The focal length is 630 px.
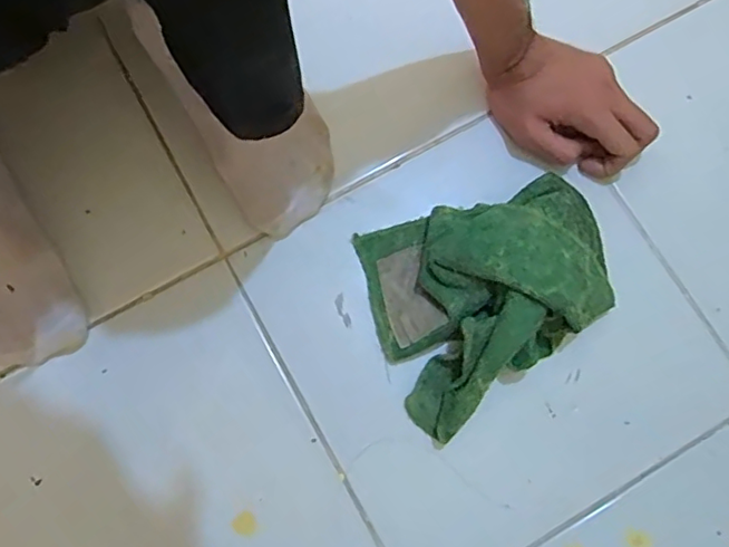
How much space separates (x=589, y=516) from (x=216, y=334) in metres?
0.304

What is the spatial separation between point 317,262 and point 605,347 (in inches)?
9.09

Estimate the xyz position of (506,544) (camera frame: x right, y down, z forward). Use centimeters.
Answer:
(10.0, 19.0, 44.5)

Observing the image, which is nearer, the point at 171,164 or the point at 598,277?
the point at 598,277

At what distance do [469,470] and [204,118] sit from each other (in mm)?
329

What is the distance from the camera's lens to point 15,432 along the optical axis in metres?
0.466

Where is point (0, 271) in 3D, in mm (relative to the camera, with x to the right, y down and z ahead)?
(-265, -1, 461)

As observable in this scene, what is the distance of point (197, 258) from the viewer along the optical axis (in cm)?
50.0

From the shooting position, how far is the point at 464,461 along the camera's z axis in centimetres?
46.2

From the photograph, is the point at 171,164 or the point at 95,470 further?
the point at 171,164

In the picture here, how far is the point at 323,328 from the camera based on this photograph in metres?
0.488

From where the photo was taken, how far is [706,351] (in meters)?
0.474

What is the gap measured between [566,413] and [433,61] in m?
0.317

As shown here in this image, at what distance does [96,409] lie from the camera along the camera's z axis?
472 millimetres

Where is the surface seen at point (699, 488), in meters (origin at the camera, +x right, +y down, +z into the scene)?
(0.243, 0.155, 0.459)

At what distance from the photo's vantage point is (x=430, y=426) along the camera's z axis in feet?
1.527

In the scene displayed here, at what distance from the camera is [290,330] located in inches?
19.21

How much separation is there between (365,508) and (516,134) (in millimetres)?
312

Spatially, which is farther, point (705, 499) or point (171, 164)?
point (171, 164)

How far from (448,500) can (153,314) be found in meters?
0.261

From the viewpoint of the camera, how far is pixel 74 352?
47.5cm
